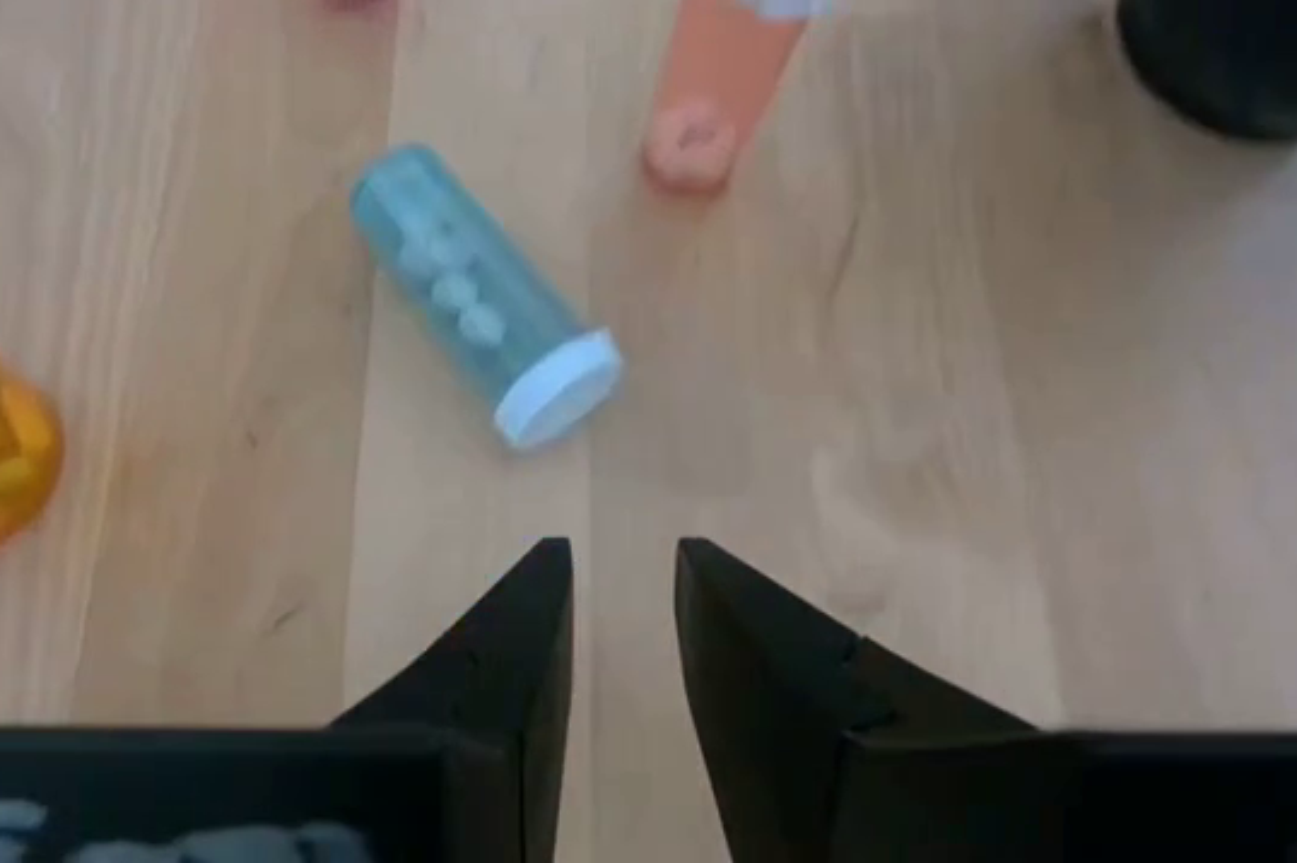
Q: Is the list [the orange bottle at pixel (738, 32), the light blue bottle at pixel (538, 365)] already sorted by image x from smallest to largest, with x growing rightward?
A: no
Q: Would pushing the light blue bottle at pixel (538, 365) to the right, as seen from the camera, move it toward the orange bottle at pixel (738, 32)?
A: yes
